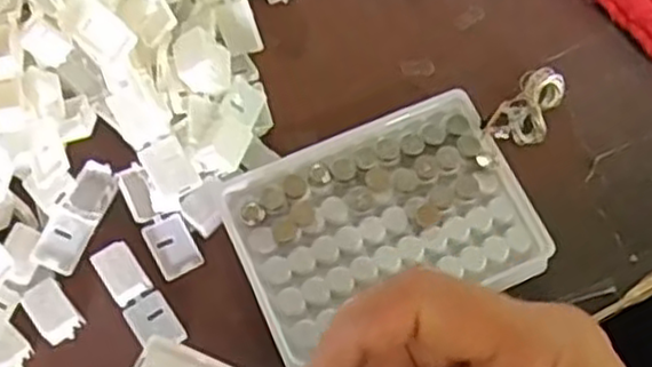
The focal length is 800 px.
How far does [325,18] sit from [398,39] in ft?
0.136

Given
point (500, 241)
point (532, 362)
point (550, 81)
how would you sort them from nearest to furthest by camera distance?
point (532, 362), point (500, 241), point (550, 81)

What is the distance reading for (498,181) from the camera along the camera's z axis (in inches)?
14.55

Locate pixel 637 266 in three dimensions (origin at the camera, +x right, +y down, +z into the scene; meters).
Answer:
(0.150, 0.040, 0.375)

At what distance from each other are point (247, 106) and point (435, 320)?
214mm

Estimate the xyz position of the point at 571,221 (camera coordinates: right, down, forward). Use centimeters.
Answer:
(12.0, 1.8, 38.5)

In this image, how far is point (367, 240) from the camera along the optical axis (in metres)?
0.358

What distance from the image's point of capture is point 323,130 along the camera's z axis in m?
0.412

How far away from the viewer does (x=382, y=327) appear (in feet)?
0.691

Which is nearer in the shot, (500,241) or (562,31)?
(500,241)

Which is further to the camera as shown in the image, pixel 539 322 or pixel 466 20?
pixel 466 20

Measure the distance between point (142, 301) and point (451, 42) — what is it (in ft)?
0.685

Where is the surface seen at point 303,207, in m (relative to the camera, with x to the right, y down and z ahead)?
(-0.010, 0.011, 0.364)

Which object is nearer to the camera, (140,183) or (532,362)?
(532,362)

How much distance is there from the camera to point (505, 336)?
0.676 feet

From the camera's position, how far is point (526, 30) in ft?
1.411

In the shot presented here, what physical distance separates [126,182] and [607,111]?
0.800 ft

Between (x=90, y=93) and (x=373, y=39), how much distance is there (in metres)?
0.148

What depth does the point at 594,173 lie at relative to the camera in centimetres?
39.6

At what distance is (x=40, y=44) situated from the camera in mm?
350

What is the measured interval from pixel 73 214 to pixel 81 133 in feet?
0.123

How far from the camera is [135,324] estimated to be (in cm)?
36.7

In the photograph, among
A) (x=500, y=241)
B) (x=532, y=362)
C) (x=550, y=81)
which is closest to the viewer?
(x=532, y=362)
